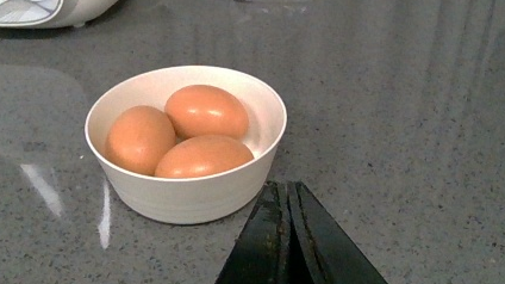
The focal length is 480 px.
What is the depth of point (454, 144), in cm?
33.1
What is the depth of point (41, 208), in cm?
28.1
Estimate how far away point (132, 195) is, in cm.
25.3
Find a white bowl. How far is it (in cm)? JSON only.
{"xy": [189, 201], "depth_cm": 24.4}
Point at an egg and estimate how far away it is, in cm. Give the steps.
Position in the image: (207, 154)
Edge pixels: (159, 163), (248, 148)
Span in the image = sqrt((248 - 159)^2 + (163 - 148)^2) = 90 px
Physical span ≈ 5.0 cm
Distance from the camera = focal length * physical span / span in the image = 480 * 5.0 / 90 = 26.7 cm
